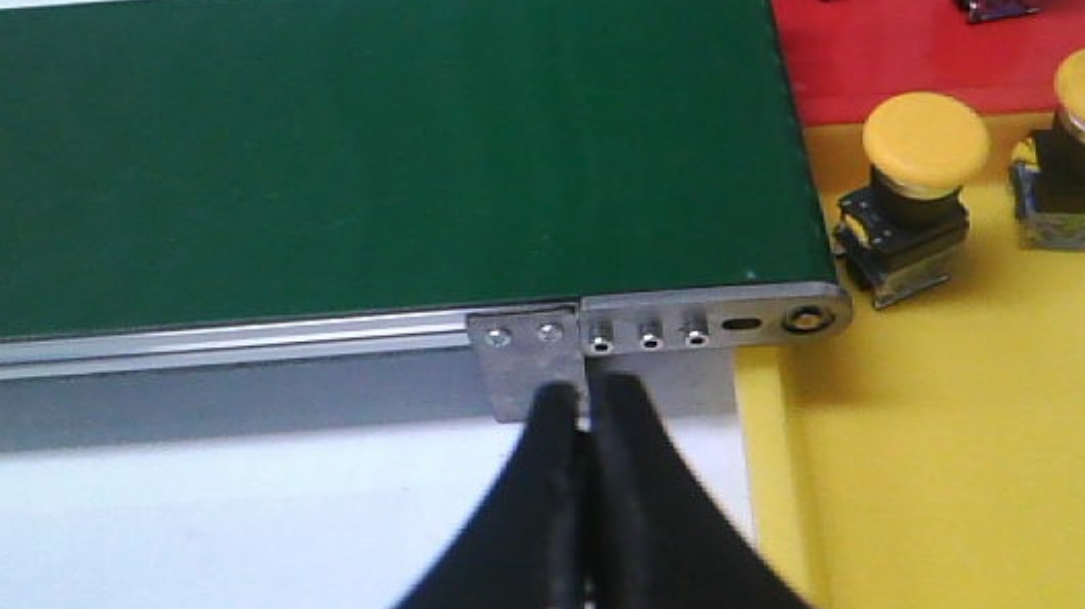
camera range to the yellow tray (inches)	13
